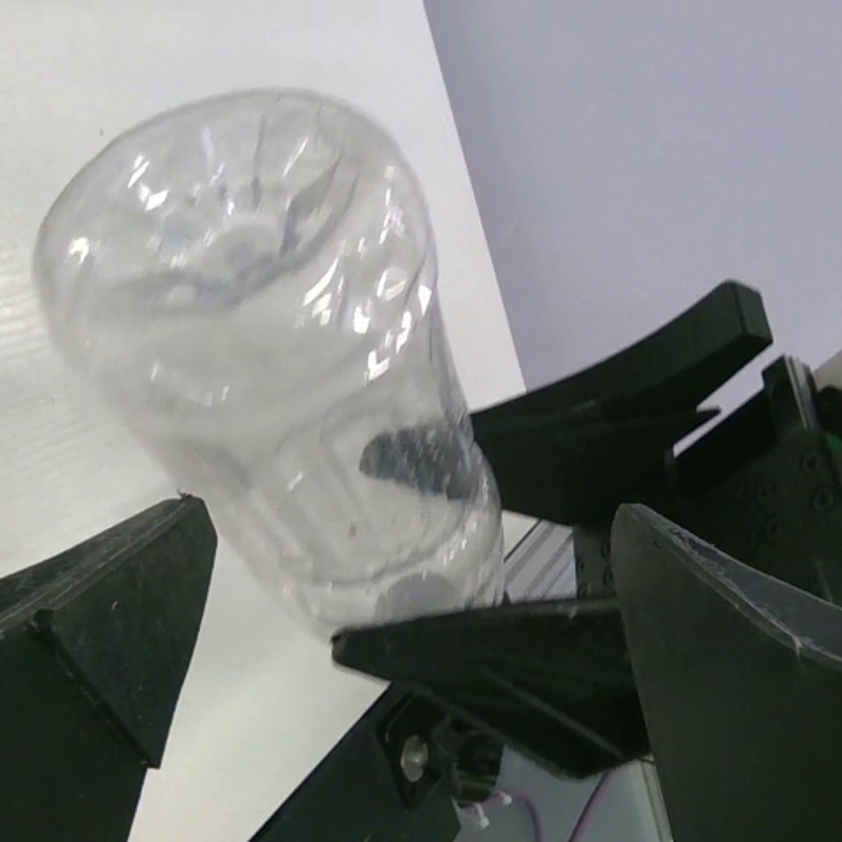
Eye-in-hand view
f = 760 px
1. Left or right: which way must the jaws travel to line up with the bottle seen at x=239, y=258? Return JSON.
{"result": "left"}
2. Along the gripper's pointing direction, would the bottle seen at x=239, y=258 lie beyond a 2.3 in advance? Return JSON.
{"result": false}
